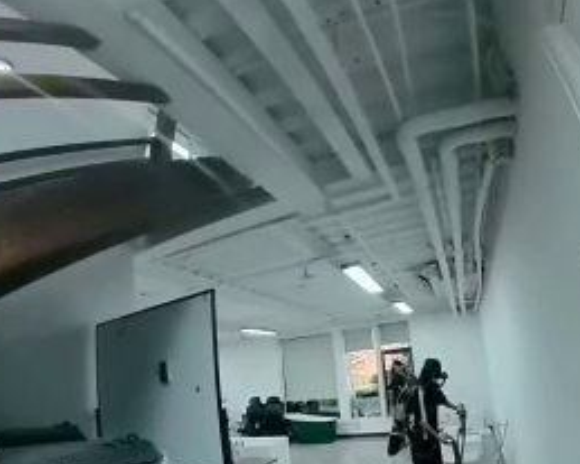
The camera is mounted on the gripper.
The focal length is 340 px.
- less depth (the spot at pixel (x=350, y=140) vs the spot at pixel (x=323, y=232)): spot at pixel (x=350, y=140)
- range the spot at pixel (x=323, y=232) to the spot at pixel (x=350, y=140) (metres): 1.7
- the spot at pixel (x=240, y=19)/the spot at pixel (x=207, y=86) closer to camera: spot at pixel (x=240, y=19)
